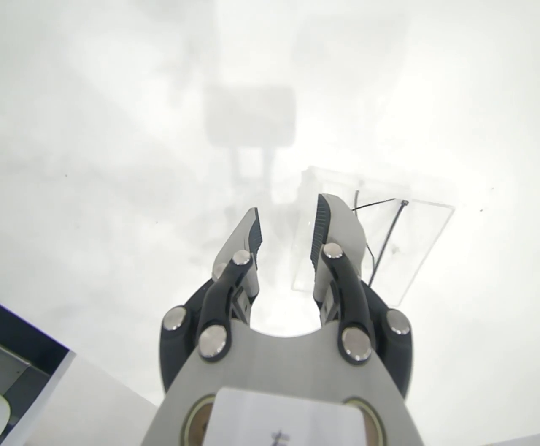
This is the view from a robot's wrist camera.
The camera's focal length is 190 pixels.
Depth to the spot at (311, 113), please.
It's roughly 14.1 centimetres from the lens.
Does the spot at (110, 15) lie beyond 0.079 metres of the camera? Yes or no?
Yes
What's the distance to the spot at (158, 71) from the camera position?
Close to 13.0 centimetres.
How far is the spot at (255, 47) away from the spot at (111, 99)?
approx 11.0 centimetres
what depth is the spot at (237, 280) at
Around 7.7 centimetres.
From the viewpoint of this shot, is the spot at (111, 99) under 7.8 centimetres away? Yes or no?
No
